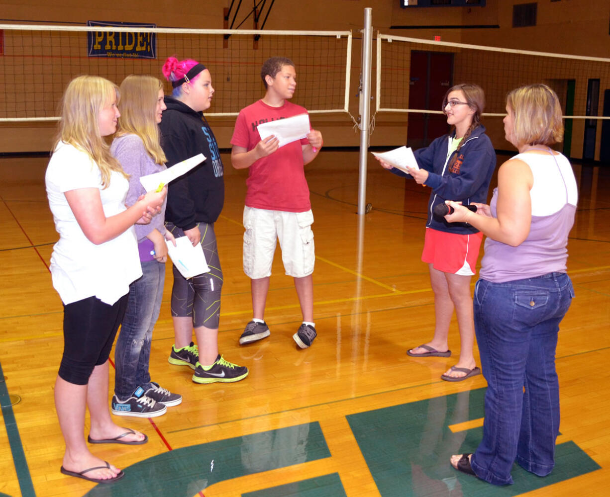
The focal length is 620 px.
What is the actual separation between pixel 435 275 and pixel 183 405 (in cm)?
156

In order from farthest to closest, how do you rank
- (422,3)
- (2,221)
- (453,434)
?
(422,3)
(2,221)
(453,434)

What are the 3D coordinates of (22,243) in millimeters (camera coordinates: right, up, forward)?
(-2921, 54, 6441)

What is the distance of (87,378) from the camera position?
7.66ft

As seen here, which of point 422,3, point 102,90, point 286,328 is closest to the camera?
point 102,90

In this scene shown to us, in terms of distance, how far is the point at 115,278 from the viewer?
2.28 metres

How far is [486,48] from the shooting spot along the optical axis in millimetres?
8156

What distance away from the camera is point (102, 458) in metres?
2.59

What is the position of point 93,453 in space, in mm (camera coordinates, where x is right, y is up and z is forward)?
(-893, -868, 2633)

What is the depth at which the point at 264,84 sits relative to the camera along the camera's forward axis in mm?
3725

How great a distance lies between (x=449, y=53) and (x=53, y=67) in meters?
10.9

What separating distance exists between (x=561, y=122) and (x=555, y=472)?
1417 millimetres

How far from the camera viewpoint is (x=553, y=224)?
2.24m

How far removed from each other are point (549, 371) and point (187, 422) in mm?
1619

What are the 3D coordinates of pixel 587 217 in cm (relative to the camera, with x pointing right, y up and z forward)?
(388, 42, 855)

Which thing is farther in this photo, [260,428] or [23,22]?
[23,22]

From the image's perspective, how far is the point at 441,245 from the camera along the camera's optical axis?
3.41m

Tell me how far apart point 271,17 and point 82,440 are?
1473 centimetres

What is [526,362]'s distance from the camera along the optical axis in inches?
94.9

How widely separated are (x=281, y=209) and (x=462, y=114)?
1.22 m

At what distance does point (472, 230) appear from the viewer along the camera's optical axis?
11.0 feet

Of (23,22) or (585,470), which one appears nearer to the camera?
(585,470)
